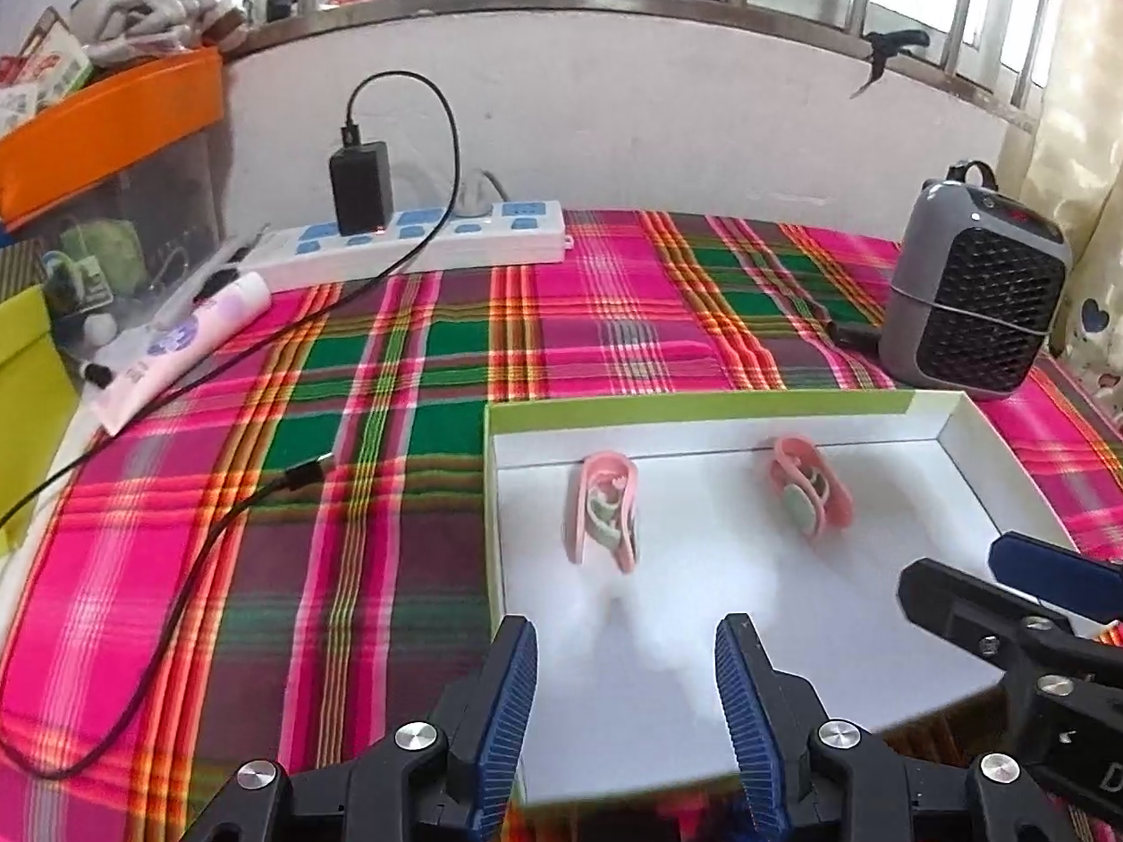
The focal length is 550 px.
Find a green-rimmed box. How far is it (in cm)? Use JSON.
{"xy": [627, 719], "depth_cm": 16.3}
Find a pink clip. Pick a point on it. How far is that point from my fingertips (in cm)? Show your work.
Where the fingertips would meet: at (623, 633), depth ≈ 13.1 cm
Pink clip: at (815, 497), depth ≈ 21.1 cm
Ahead = object depth - fingertip depth = 21.1 - 13.1 = 8.0 cm
Right of the fingertips ≈ 7.7 cm
Down from the fingertips ≈ -3.2 cm
Total distance = sqrt(ahead^2 + right^2 + down^2) = sqrt(8.0^2 + 7.7^2 + (-3.2)^2) = 11.6 cm
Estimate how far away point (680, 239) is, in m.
0.425
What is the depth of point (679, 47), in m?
0.399
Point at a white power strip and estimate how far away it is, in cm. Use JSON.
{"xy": [518, 231], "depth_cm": 35.1}
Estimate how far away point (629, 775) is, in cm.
14.9
